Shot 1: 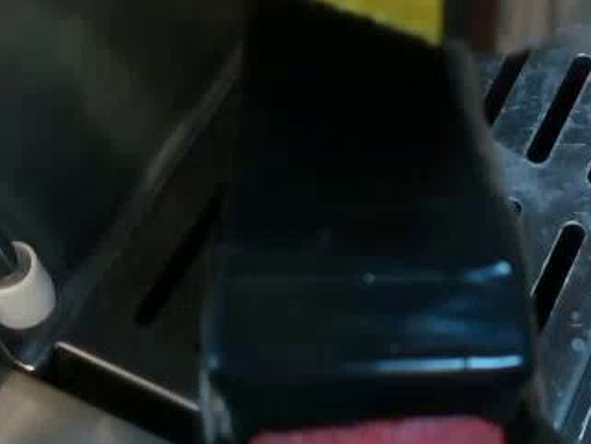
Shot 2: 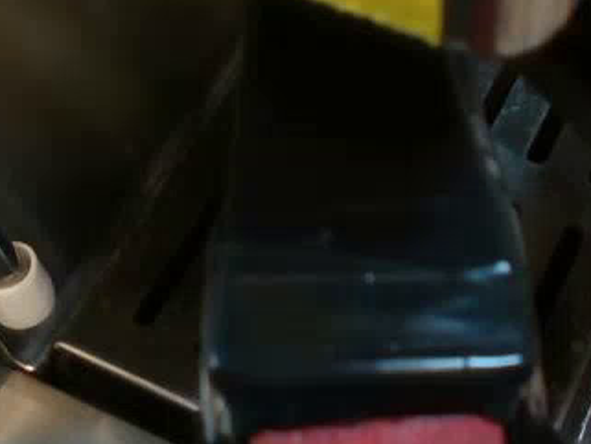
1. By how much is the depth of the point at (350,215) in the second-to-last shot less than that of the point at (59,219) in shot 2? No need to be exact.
6 in
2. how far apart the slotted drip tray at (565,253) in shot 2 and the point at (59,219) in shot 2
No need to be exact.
4 in
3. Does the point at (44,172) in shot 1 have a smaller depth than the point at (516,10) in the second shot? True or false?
false
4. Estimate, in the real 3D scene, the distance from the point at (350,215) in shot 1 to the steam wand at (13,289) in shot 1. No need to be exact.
6 in
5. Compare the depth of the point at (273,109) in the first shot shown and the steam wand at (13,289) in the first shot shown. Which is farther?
the steam wand at (13,289) in the first shot shown
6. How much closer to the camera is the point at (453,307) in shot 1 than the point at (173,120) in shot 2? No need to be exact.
7 in
